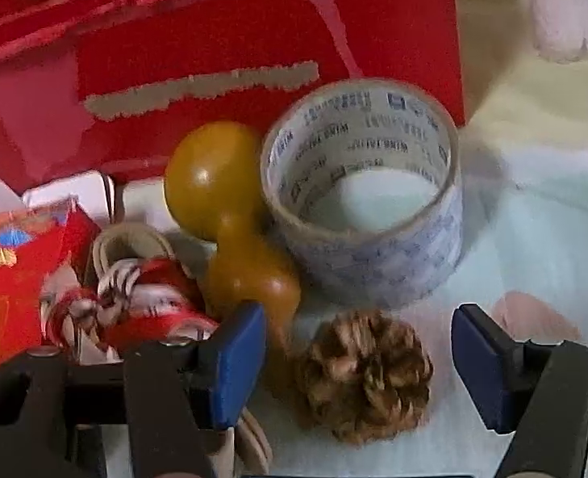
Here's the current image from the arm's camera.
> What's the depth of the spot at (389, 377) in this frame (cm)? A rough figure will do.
21 centimeters
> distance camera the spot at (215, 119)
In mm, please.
288 millimeters
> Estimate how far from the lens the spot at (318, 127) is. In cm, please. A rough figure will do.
25 centimeters
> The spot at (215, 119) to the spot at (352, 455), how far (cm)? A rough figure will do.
17 centimeters
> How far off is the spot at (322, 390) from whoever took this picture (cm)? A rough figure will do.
21 centimeters
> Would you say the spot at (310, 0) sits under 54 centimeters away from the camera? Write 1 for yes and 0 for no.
1
